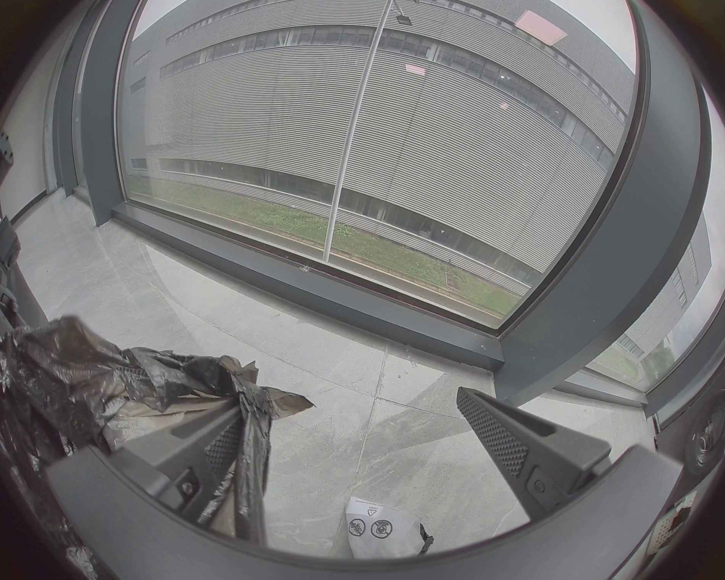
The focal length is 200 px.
point 490,303 distance from lens ... 38 centimetres
point 214,311 to point 359,430 dist ... 33 centimetres
point 297,378 z-depth ... 29 centimetres
point 414,187 to point 404,280 dist ... 18 centimetres
straight-line distance point 490,303 to point 297,378 ... 41 centimetres
